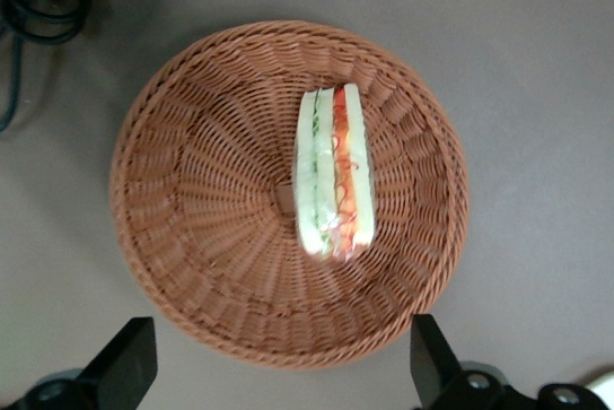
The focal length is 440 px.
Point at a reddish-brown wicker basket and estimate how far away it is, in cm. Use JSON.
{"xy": [203, 164], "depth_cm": 39.1}
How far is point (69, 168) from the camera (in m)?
0.41
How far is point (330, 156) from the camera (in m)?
0.32
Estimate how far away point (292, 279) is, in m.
0.41
